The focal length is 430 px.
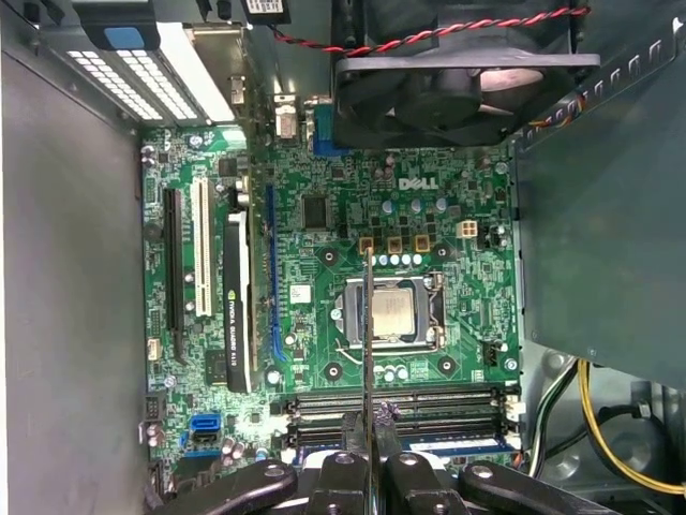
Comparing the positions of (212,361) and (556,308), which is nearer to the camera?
(556,308)

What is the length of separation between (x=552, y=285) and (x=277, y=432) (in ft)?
0.631

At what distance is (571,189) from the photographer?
0.232 metres

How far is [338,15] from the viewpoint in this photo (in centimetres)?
14.5

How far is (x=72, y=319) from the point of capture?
0.201 m

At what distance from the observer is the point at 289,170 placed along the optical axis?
0.922ft

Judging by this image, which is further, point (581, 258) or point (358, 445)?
point (581, 258)

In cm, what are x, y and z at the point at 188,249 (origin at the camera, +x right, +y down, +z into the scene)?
(-9.8, -0.9, 27.2)

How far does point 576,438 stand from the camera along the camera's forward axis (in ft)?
0.950

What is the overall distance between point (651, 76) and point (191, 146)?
0.819 feet

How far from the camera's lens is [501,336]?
0.932ft

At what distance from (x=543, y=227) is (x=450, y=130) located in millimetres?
101

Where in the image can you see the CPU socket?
(393,313)

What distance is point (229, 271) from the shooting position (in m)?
0.208

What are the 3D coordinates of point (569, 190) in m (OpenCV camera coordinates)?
(0.127, -0.040, 0.235)

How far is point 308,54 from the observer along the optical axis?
19.5cm

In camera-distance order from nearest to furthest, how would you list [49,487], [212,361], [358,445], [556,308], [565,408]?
[358,445] → [49,487] → [556,308] → [212,361] → [565,408]

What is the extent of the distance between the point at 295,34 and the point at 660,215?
6.39 inches
